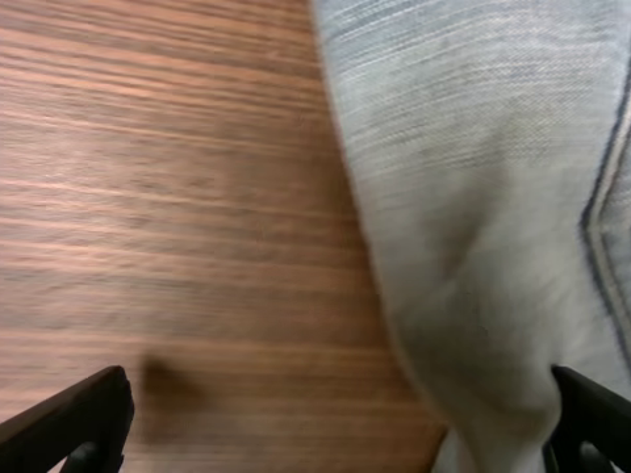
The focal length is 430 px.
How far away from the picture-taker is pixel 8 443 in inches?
2.53

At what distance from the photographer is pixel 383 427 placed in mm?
114

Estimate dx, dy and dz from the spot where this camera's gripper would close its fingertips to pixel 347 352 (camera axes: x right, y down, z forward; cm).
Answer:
(0.4, -0.3, 1.8)

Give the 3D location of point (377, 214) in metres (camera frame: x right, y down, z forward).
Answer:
(0.017, -0.006, 0.112)

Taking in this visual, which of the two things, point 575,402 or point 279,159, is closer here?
point 575,402

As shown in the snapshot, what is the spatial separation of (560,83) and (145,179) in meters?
0.113

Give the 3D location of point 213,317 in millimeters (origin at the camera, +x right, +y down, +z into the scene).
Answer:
(-26, 20, 109)

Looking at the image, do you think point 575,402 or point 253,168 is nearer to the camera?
point 575,402

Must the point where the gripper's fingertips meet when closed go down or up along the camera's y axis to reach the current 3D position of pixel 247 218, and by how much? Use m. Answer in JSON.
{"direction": "up", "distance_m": 0.038}

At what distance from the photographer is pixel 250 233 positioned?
109 millimetres

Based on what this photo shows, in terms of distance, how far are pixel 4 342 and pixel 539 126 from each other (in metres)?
0.146

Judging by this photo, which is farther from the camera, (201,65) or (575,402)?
(201,65)

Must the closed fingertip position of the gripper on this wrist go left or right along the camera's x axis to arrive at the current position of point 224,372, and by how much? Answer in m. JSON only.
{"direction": "left", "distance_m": 0.028}

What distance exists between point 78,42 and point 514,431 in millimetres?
145

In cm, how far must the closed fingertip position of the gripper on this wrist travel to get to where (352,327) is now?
2.1

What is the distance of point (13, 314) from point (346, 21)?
0.109 metres

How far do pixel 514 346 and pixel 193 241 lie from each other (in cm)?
8.8

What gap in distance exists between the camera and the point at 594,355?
116mm

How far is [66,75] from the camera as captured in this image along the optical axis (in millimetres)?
104

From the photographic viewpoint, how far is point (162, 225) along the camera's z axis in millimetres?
107

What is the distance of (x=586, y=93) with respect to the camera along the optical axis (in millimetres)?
113

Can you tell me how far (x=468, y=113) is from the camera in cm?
11.1

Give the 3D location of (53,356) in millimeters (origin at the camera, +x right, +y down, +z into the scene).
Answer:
(-63, 29, 106)

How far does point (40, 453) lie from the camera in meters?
0.070
